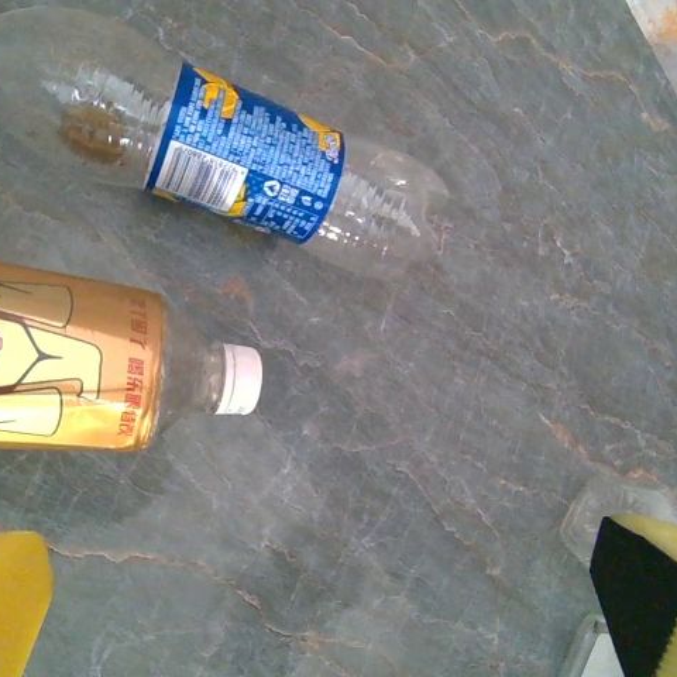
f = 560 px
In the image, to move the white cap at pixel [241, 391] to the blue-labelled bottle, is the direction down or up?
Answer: Up
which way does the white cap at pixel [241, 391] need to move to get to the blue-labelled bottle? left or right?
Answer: Left
